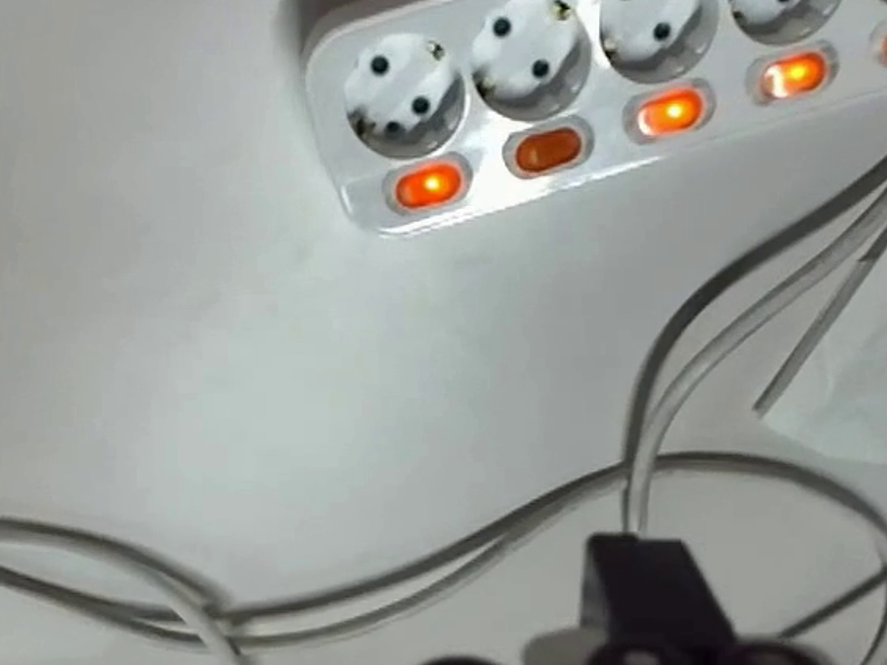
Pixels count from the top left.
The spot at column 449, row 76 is 29 millimeters above the tabletop.
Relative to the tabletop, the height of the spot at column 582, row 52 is 38 millimeters.
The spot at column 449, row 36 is 41 millimeters above the tabletop.
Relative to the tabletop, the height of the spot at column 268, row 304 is 0 millimeters.
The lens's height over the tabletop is 422 millimeters.
